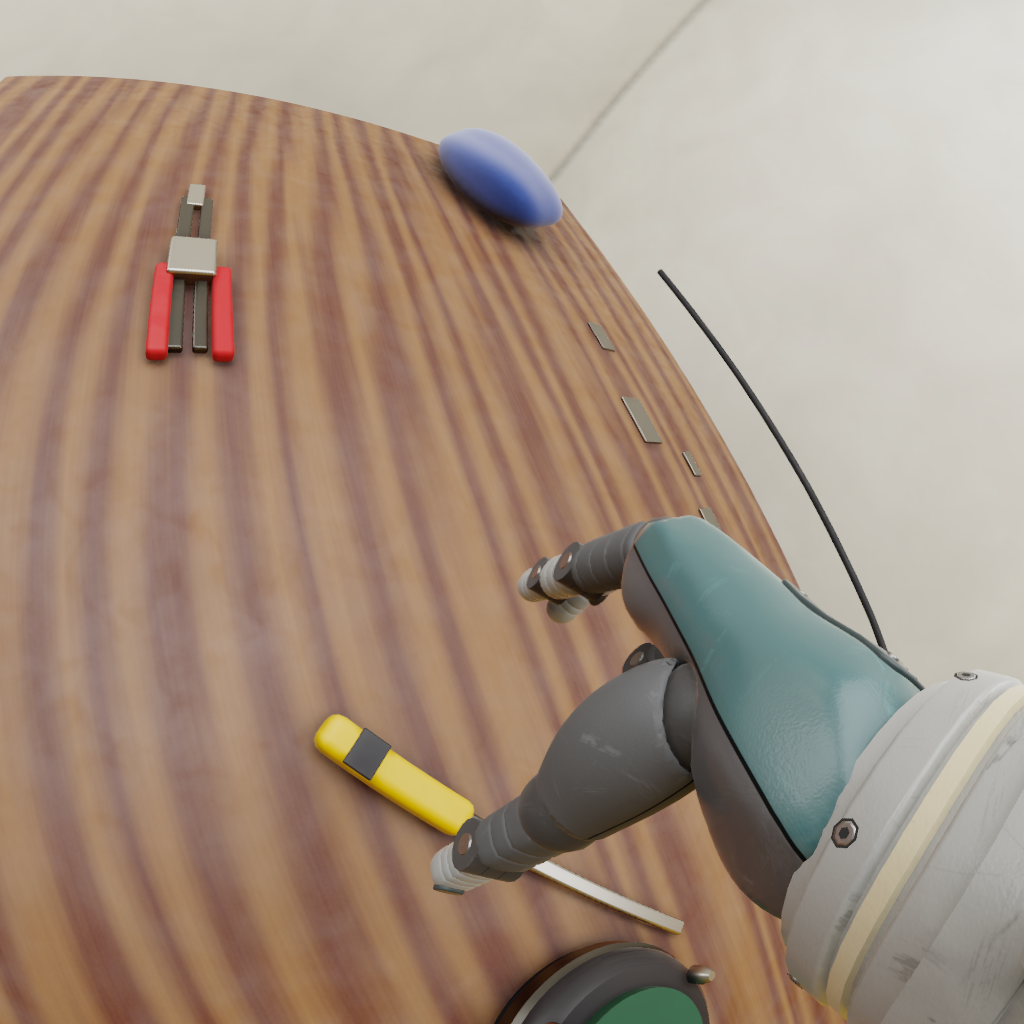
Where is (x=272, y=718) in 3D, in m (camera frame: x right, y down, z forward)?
(-0.142, 0.123, 0.275)

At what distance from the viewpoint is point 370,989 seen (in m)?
0.211

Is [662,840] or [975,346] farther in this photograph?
[975,346]

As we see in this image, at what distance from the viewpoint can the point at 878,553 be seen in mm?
1196

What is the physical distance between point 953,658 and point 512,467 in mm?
1347

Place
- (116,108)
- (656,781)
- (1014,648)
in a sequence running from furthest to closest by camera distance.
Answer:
(1014,648), (116,108), (656,781)

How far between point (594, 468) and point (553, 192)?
0.514 metres

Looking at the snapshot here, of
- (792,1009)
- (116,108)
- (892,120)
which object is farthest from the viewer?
(892,120)

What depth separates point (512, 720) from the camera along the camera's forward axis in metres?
0.365

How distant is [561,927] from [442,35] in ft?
7.158

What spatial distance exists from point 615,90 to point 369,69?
1009mm

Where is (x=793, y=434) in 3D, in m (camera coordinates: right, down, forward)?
(0.822, -0.226, 1.380)

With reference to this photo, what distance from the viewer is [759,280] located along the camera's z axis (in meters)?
1.403

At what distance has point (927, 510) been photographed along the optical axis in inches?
42.58

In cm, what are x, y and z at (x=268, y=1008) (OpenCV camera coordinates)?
(-13.4, 27.4, 17.6)

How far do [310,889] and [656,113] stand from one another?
7.596ft

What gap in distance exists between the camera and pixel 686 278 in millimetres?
1607

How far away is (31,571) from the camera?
0.223 m

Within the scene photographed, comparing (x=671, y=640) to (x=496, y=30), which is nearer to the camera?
(x=671, y=640)

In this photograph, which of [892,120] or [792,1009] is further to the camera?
[892,120]

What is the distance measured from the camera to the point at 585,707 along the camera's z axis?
0.337 feet

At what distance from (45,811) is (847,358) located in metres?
1.692

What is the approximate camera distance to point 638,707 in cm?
9.2
